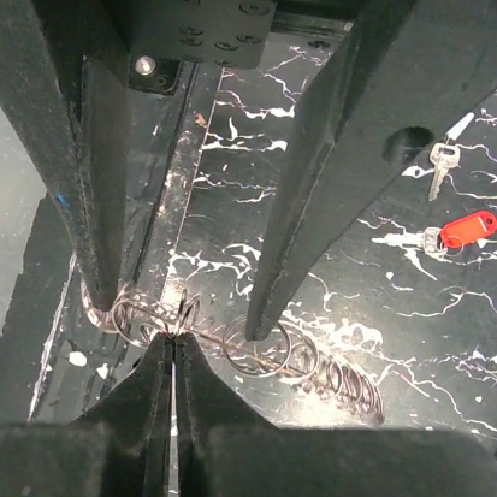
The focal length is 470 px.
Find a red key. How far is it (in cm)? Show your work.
Location: (463, 231)
Endpoints: (442, 240), (495, 218)
Apparent size = √((495 − 442)² + (240 − 218)²) = 57 px
True size ≈ 5.0 cm
Distance = focal length × true size ÷ apparent size = 470 × 5.0 ÷ 57 = 41.2 cm
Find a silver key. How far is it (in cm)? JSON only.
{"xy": [445, 155], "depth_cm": 42.3}
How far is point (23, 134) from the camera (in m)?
0.097
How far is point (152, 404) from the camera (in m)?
0.089
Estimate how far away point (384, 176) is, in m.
0.091
